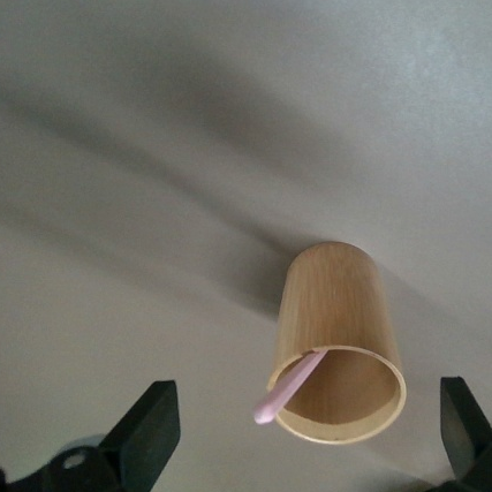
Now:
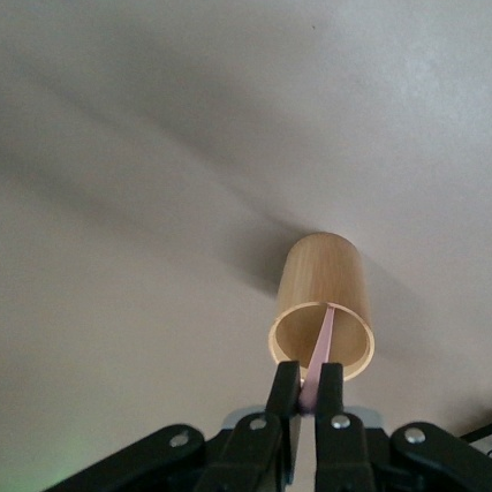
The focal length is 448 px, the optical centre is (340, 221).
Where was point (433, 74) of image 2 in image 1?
[449, 46]
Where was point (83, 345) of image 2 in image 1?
[28, 381]
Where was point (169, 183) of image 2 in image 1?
[119, 190]
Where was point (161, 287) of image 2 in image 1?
[118, 314]
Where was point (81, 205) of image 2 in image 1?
[10, 218]
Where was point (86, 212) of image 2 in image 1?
[18, 226]
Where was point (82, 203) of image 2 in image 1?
[11, 215]
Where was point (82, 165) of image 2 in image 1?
[6, 168]
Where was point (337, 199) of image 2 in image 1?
[328, 206]
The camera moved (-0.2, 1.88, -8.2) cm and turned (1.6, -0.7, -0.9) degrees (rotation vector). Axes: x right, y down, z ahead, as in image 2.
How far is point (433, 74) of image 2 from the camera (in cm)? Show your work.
Match in image 1: (449, 46)
Lens distortion: small
Without the rotation = (449, 46) rotated by (-1.6, 0.7, 0.9) degrees = (456, 62)
Parallax in x = 456 - 433 = 23 px
Pixels from centre = 456 - 340 = 116 px
Depth = (focal length * move right - pixels from centre * move ahead) / parallax = (448 * (-0.2) - 116 * (-8.2)) / 23 = (-89.6 - (-951.2)) / 23 = 861.6 / 23 = 37.5 cm
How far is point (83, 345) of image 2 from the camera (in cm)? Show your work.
Match in image 1: (28, 381)
Lens distortion: small
Without the rotation = (28, 381) rotated by (-1.6, 0.7, 0.9) degrees = (30, 389)
Parallax in x = 30 - 83 = -53 px
Pixels from centre = 30 - 340 = -310 px
Depth = (focal length * move right - pixels from centre * move ahead) / parallax = (448 * (-0.2) - (-310) * (-8.2)) / (-53) = (-89.6 - 2542) / (-53) = -2631.6 / (-53) = 49.7 cm
